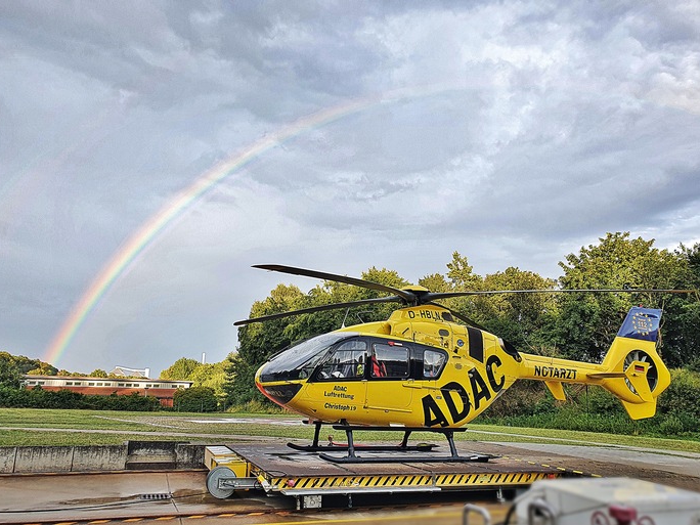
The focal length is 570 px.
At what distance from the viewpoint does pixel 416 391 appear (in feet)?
37.5

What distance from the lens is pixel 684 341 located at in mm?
35609

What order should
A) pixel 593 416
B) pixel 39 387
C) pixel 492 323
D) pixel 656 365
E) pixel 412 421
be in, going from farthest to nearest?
pixel 492 323 → pixel 39 387 → pixel 593 416 → pixel 656 365 → pixel 412 421

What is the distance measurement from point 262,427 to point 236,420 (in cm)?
562

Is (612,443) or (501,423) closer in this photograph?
(612,443)

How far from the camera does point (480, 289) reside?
57.6 metres

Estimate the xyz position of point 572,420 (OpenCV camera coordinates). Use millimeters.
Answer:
(11319, 8021, 28816)

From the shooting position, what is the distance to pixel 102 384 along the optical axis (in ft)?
242

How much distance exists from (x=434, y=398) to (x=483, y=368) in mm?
1509

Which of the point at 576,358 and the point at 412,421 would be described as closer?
the point at 412,421

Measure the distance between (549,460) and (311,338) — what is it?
6.84m

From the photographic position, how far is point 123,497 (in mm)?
9341

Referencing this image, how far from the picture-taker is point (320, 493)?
8.56 metres

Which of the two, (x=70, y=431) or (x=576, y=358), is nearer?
(x=70, y=431)

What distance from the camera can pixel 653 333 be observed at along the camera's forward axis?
14518 millimetres

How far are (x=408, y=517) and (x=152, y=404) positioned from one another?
120 feet

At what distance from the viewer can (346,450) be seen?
12241mm

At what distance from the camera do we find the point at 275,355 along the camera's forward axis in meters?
11.9

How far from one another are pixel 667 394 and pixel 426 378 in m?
20.8

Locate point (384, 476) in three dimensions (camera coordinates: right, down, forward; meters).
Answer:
(0.55, 3.44, 9.13)

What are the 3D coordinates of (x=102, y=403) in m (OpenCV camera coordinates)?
(-15.15, 8.67, 34.87)

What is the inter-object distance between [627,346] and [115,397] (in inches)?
1217

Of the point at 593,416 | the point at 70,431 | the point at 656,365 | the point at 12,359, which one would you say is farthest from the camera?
the point at 12,359
